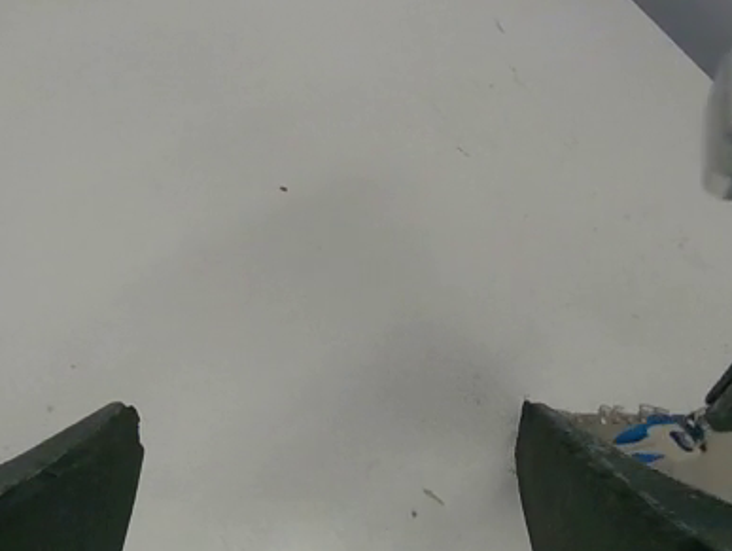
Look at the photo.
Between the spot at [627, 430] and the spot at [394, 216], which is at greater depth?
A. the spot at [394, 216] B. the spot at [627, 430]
A
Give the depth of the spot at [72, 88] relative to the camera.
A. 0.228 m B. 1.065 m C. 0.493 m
C
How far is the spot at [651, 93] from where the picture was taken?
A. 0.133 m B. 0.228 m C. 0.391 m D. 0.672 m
D
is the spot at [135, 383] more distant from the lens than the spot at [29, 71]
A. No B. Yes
A
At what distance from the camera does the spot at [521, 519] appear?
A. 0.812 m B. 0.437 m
B
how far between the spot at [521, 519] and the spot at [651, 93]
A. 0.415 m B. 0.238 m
A
